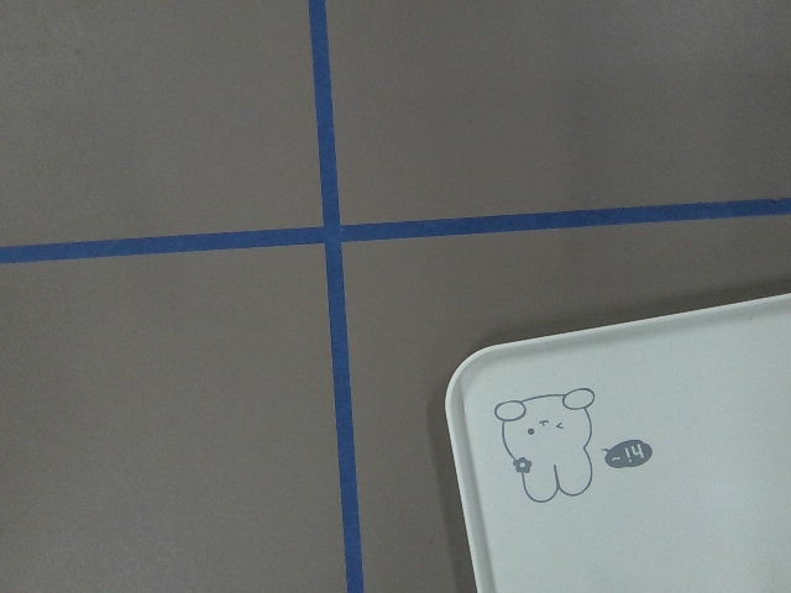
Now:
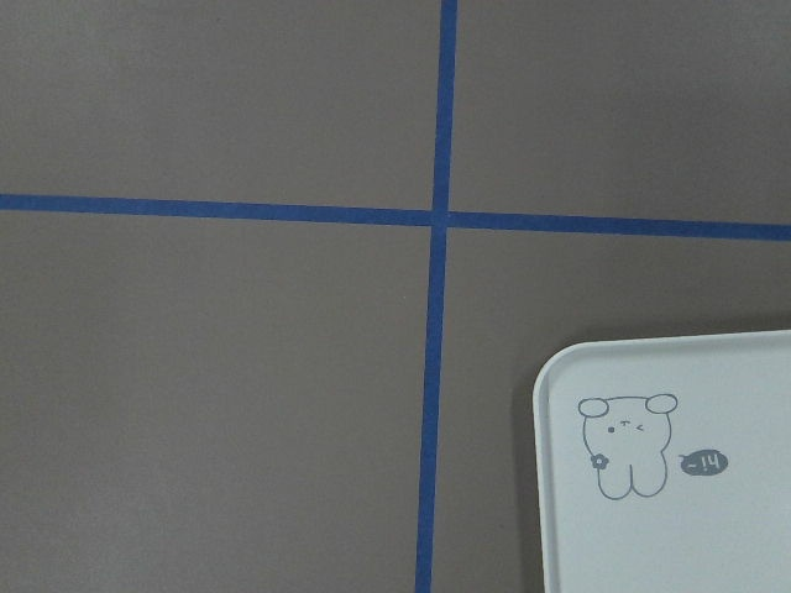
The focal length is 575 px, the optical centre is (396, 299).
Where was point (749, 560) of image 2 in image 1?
[684, 547]
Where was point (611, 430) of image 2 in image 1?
[530, 432]
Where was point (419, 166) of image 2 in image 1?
[305, 182]
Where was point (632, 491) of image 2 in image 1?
[559, 491]
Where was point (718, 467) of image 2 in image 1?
[643, 457]
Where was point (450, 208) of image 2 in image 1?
[342, 222]
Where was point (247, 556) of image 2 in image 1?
out of view
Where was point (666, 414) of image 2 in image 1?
[585, 409]
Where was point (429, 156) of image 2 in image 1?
[314, 170]
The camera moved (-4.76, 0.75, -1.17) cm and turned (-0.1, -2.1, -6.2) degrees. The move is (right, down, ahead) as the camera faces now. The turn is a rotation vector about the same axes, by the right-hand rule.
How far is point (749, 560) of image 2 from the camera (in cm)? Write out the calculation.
In image 1: (684, 547)
Lens distortion: small
Without the rotation = (684, 547) rotated by (0.1, 2.1, 6.2) degrees = (681, 582)
Disparity in x = 681 − 749 = -68 px
Pixels from centre = 681 − 396 = 285 px
Depth = (focal length × move right − pixels from centre × move ahead) ÷ disparity = (575 × (-4.76) − 285 × (-1.17)) ÷ (-68) = (-2737 − (-333.45)) ÷ (-68) = -2403.55 ÷ (-68) = 35.3 cm
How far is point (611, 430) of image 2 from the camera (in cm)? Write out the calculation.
In image 1: (530, 432)
Lens distortion: small
Without the rotation = (530, 432) rotated by (0.1, 2.1, 6.2) degrees = (537, 447)
Disparity in x = 537 − 611 = -74 px
Pixels from centre = 537 − 396 = 141 px
Depth = (focal length × move right − pixels from centre × move ahead) ÷ disparity = (575 × (-4.76) − 141 × (-1.17)) ÷ (-74) = (-2737 − (-164.97)) ÷ (-74) = -2572.03 ÷ (-74) = 34.8 cm
